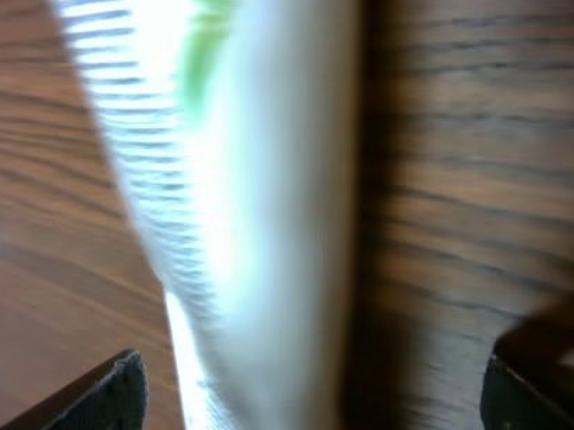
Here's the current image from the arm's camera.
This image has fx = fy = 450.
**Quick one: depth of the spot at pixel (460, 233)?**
I'd say 9.1 centimetres.

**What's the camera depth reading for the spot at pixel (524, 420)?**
The depth is 7.6 centimetres.

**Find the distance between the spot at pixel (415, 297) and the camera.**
Approximately 10.1 centimetres.

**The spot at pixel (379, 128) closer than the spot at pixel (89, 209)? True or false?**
true

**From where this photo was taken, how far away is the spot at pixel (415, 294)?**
Its depth is about 10.1 centimetres.

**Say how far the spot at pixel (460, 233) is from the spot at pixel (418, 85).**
Straight line: 3.1 centimetres.

